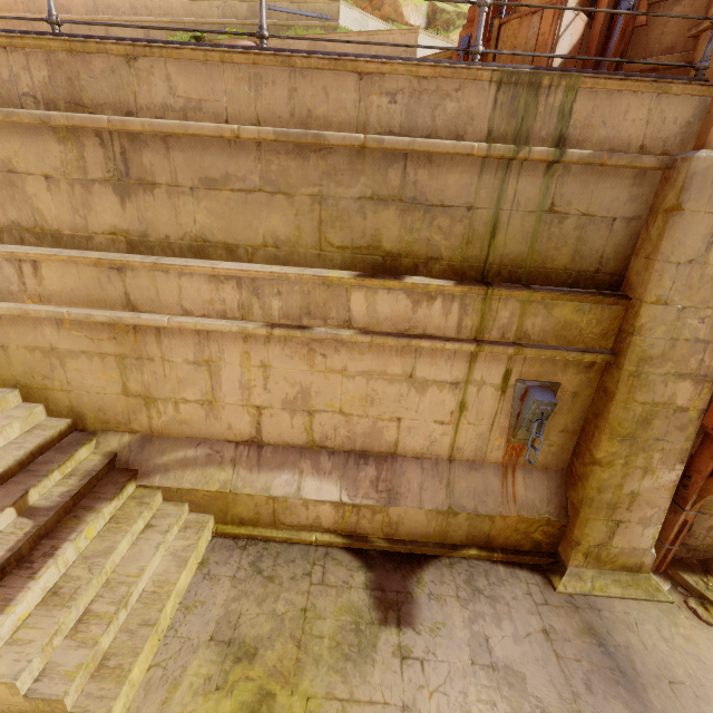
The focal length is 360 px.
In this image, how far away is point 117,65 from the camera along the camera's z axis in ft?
12.0

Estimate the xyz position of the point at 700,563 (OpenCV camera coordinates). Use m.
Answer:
(4.99, 3.00, 5.17)

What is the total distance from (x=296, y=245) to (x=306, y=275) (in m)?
0.42

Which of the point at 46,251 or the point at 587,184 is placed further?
the point at 46,251

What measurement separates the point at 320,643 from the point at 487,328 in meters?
4.12

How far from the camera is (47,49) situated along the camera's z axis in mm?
3641

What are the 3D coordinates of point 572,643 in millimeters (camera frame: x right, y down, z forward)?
(2544, 3385, 4207)

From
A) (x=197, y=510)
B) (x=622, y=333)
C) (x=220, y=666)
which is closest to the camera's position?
(x=220, y=666)

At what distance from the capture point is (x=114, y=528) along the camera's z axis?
14.5 feet

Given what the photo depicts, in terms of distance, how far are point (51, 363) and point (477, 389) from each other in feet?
18.7

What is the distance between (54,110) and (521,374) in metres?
6.16

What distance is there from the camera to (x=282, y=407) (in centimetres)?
492

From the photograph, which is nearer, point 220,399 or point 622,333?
point 622,333

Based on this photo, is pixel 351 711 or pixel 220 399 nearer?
pixel 351 711

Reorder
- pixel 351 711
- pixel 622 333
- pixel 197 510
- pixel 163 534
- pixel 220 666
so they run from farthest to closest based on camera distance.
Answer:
1. pixel 197 510
2. pixel 163 534
3. pixel 622 333
4. pixel 220 666
5. pixel 351 711

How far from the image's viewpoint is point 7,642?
3250 mm

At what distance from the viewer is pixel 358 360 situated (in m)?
4.60

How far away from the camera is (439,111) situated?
3703mm

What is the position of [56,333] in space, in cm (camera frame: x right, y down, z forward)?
(-391, -30, 464)

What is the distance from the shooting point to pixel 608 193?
392 centimetres

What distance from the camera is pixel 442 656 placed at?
13.1 feet

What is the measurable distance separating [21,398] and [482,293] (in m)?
6.42

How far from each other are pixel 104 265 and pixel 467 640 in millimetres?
6161
